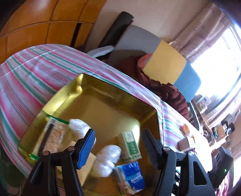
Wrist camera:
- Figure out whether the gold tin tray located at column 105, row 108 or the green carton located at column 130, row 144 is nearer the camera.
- The green carton
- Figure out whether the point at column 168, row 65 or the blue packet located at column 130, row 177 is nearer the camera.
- The blue packet located at column 130, row 177
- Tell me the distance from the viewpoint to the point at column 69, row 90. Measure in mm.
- 231 mm
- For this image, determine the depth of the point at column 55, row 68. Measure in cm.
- 28.6 cm
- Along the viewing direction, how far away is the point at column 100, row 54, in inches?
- 24.4 in
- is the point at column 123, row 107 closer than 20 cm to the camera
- Nope
